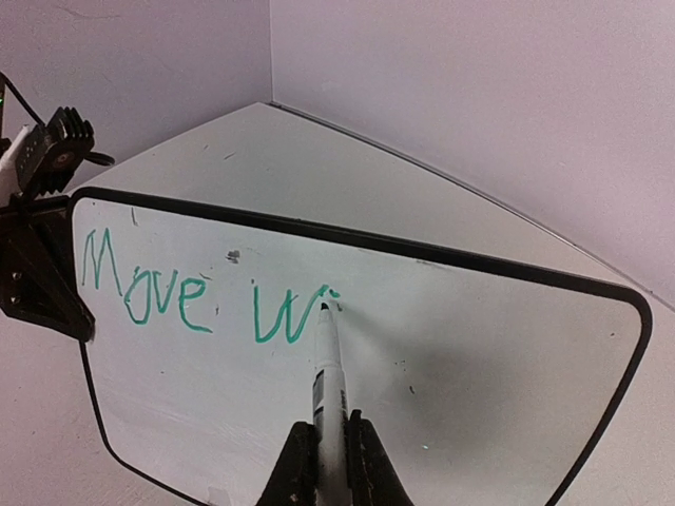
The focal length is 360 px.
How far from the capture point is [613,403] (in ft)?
0.395

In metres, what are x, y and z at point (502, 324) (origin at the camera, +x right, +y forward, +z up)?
(0.066, 0.127, -0.027)

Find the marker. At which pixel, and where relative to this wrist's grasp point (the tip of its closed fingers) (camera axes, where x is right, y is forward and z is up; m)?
[326,370], offset (-0.003, 0.009, 0.017)

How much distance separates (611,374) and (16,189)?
324 millimetres

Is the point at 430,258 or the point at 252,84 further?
the point at 252,84

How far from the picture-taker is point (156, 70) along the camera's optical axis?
1.827 feet

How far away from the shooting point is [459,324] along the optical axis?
0.131 m

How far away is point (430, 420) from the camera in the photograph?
0.142m

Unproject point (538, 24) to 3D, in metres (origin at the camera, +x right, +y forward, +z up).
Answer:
(0.269, 0.351, 0.296)

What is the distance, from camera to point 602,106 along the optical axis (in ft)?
1.139

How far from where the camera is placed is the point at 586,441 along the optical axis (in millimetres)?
126

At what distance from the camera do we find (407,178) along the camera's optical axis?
0.535m

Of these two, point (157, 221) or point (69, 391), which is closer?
point (157, 221)

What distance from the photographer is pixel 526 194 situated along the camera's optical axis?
0.498m

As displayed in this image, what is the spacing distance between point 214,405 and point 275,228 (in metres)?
0.099

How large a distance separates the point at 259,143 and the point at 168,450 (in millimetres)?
523

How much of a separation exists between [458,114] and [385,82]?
14.5cm

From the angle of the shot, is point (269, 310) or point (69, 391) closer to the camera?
point (269, 310)
